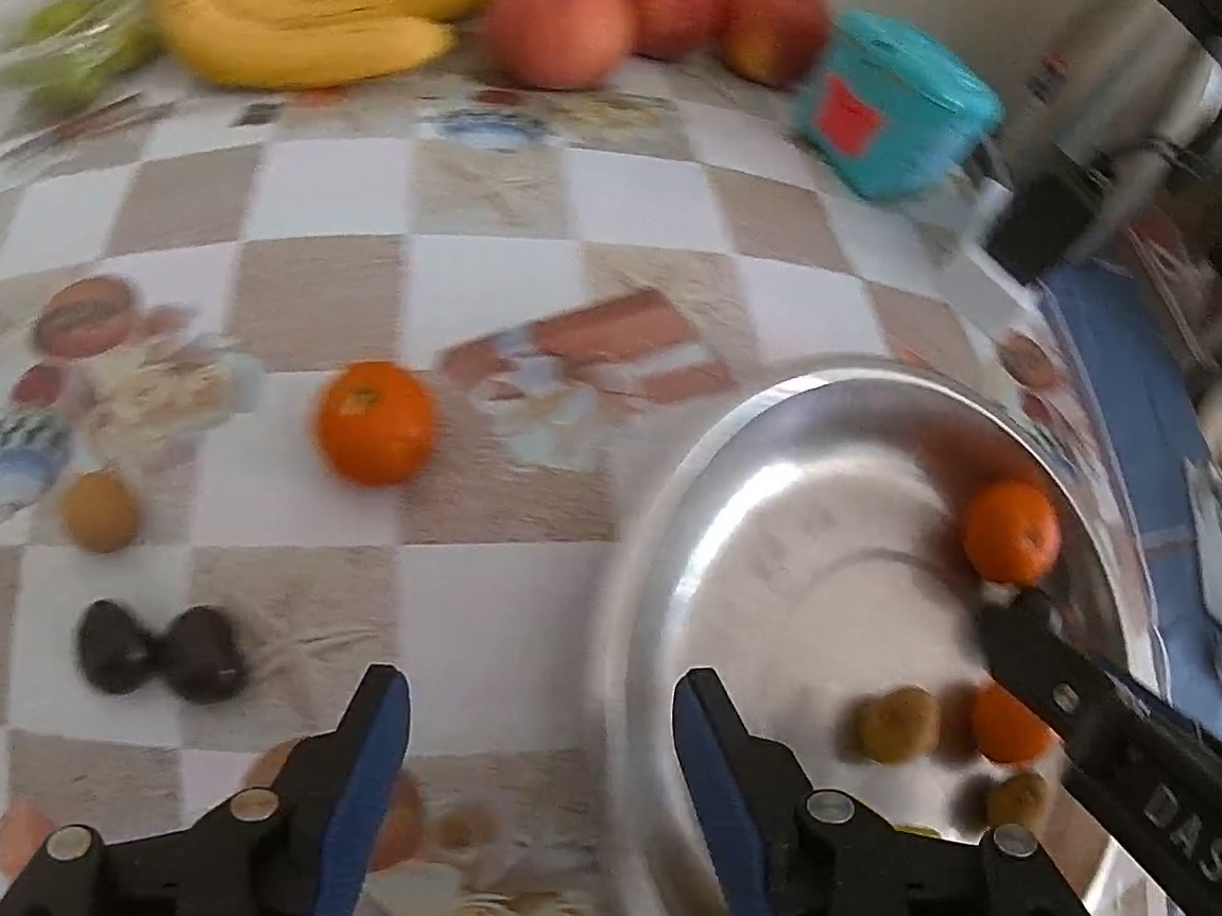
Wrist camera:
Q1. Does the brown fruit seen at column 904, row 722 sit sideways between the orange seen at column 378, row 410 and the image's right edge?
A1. yes

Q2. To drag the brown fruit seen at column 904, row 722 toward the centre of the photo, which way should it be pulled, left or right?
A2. left

